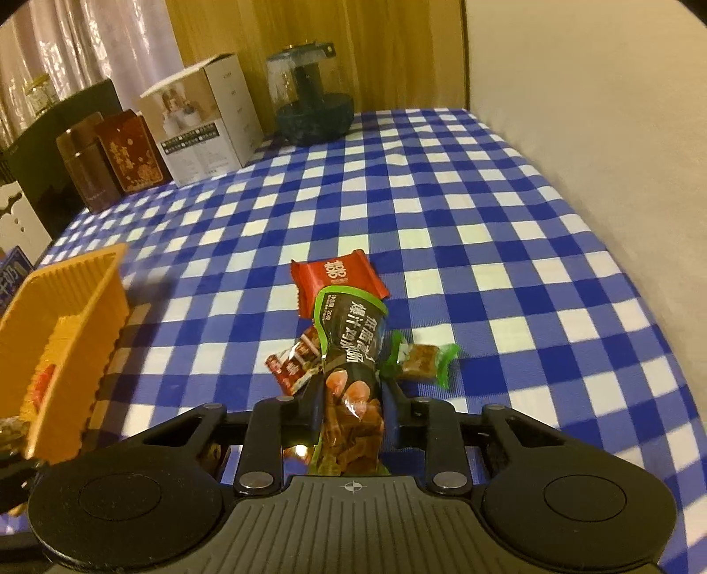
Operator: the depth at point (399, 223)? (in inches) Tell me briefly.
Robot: From where the picture was taken, point (399, 223) is about 12 inches away.
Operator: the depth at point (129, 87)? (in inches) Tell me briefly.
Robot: From where the picture was taken, point (129, 87) is about 40 inches away.
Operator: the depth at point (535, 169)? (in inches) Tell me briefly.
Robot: From where the picture was taken, point (535, 169) is about 13 inches away.
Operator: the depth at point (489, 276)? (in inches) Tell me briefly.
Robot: From where the picture was taken, point (489, 276) is about 9 inches away.
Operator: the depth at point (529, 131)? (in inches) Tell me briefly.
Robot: From where the picture was taken, point (529, 131) is about 13 inches away.
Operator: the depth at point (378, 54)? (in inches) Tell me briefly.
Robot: From where the picture was taken, point (378, 54) is about 18 inches away.
